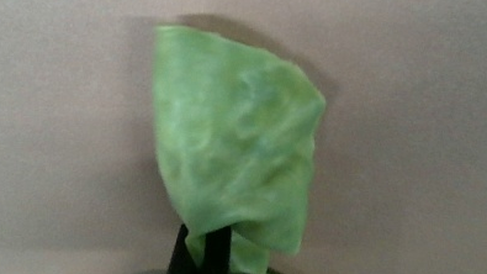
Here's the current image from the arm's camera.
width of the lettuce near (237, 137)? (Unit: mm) 48 mm.
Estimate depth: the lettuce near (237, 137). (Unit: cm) 13.5 cm.
